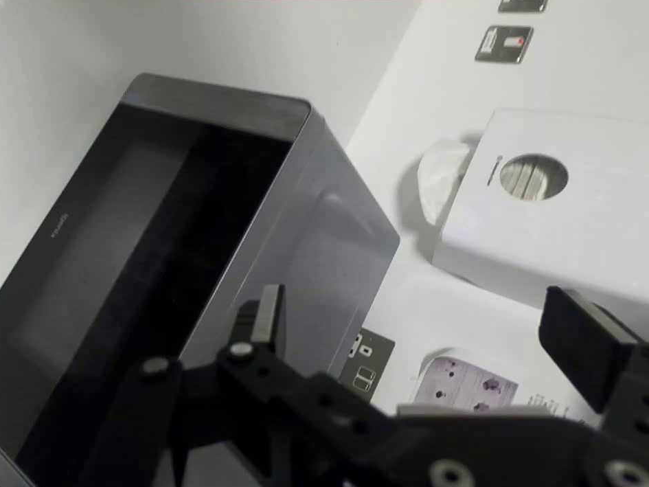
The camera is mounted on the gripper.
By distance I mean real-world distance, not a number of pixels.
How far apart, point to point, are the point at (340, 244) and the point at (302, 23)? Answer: Around 438 millimetres, point to point.
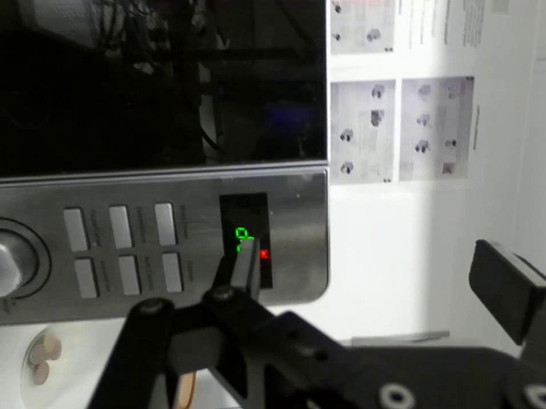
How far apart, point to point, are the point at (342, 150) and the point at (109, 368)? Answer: Around 631 millimetres, point to point.
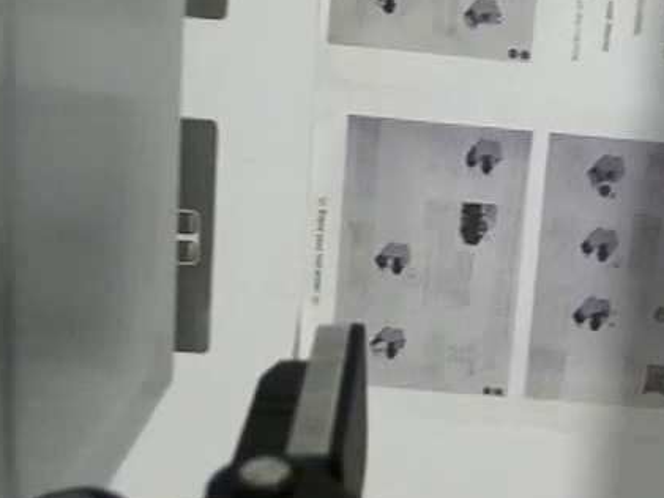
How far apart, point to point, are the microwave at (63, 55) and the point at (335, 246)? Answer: Around 400 millimetres, point to point.
